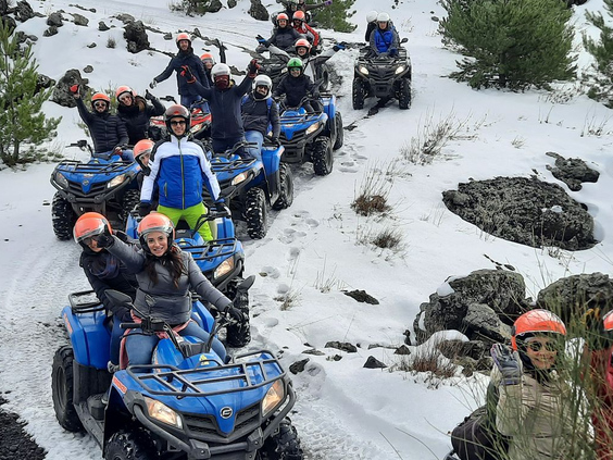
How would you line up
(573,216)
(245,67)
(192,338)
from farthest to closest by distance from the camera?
(245,67) > (573,216) > (192,338)

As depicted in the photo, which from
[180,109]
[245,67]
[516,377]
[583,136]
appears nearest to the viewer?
[516,377]

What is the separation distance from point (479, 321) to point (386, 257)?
7.86 ft

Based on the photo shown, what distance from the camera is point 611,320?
3.13 metres

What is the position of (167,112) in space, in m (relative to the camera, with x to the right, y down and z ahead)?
(-1.48, -1.26, 7.64)

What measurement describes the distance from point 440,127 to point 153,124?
5493 millimetres

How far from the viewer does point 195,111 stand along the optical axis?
40.1 ft

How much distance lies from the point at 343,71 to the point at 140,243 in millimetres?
13188

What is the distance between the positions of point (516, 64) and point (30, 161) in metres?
10.1

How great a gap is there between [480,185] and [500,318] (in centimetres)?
424

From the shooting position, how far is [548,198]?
1087 cm

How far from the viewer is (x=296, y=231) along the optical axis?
9.75m

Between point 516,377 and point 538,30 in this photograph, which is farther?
point 538,30

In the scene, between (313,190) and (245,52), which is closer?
(313,190)

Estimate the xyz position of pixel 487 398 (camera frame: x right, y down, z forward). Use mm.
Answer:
(883, 822, 3423)

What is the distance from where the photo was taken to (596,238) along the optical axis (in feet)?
33.7

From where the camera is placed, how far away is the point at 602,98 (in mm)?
14821

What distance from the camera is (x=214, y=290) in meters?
5.33

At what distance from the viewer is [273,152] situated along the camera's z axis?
999cm

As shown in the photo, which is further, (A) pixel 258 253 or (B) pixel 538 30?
(B) pixel 538 30

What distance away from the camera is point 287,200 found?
10.4 m

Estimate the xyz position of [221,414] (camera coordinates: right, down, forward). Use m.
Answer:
(-0.47, 1.03, 3.99)

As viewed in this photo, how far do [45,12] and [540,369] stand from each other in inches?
800
